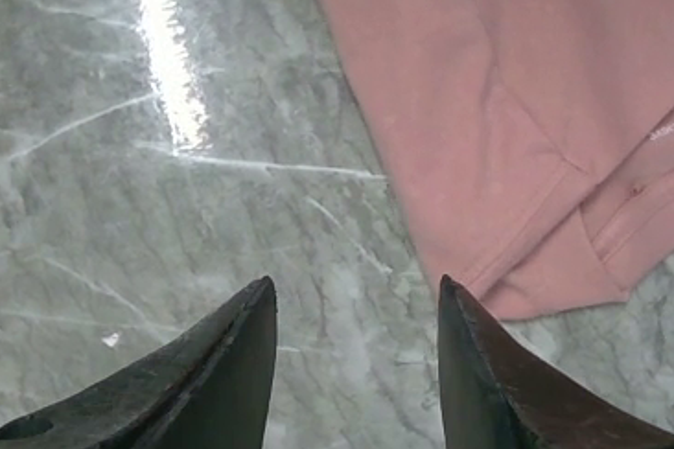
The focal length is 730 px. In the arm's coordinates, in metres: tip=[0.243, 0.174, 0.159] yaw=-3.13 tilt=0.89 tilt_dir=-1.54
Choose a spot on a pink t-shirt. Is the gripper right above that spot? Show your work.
Pink t-shirt: pixel (628, 21)
Spot straight below the gripper: (379, 260)
Offset right in the picture ≈ 0.101 m
Offset up in the picture ≈ 0.099 m
Picture right, in the arm's axes = (cos(yaw), sin(yaw)) = (cos(-3.13), sin(-3.13)) = (-1.000, -0.012)
Picture up, in the arm's axes = (-sin(yaw), cos(yaw)) = (0.012, -1.000)
Move = offset right × picture right + offset up × picture up = 0.101 × (-1.000, -0.012) + 0.099 × (0.012, -1.000) = (-0.100, -0.100) m
Goal = tip + move = (0.243, 0.174) + (-0.100, -0.100) = (0.143, 0.074) m
Length of the move = √((-0.100)² + (-0.100)²) = 0.141 m
Lined up (within 0.02 m)? 0.141 ≥ 0.02, so no
